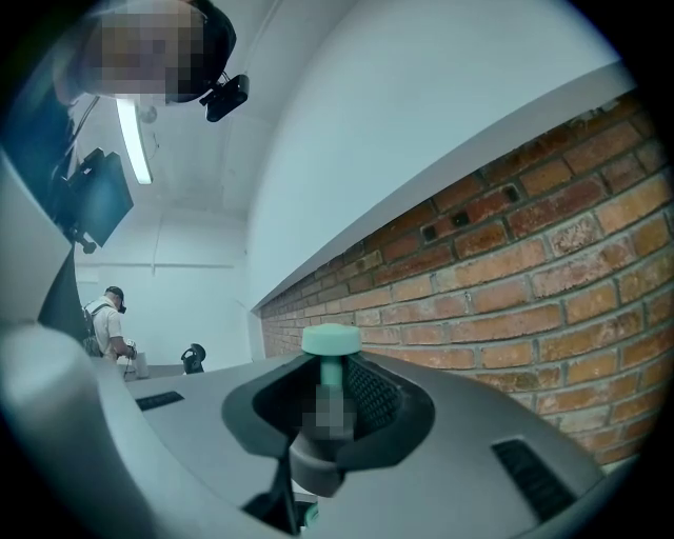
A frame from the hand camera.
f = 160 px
Do you think pixel (478, 315) or pixel (238, 284) is closer to the camera?
=> pixel (478, 315)
Is pixel (437, 141) set back farther from the camera than pixel (473, 227)? Yes or no?
=> no
please estimate depth for pixel (314, 331)
=> 3.9 inches
Depth reading at pixel (261, 274)?
=> 48.2 inches
Not the pixel distance, the real one: how far is pixel (261, 274) from pixel (238, 284)?
=> 50.7 inches
In three-dimensional space, how far apart are pixel (321, 196) and pixel (478, 315)?
=> 20.2 inches
